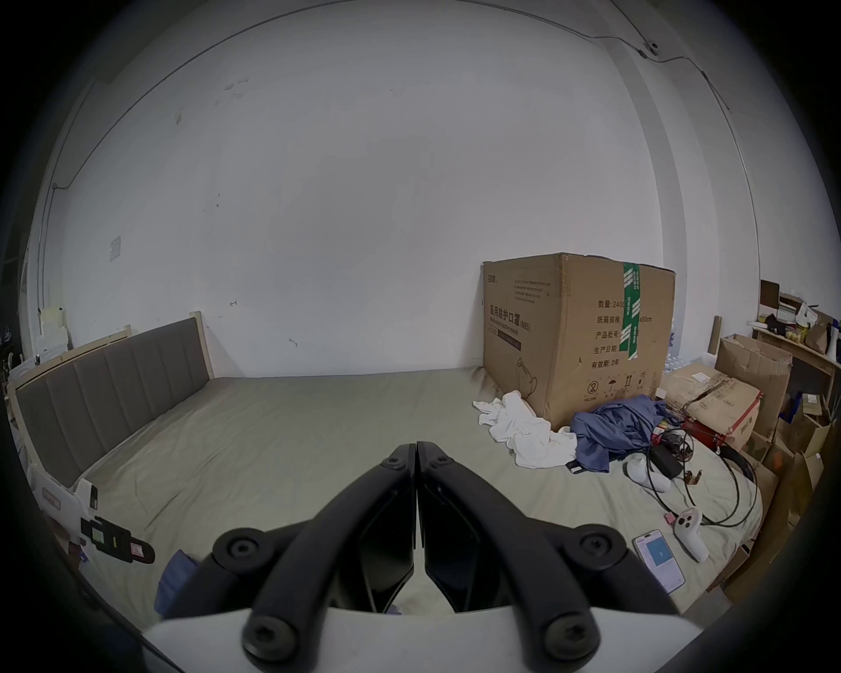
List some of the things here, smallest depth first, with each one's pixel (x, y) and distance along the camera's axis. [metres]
1. dark blue cloth: [616, 429], 0.481 m
2. large brown cardboard box: [572, 333], 0.545 m
3. white cloth: [512, 422], 0.639 m

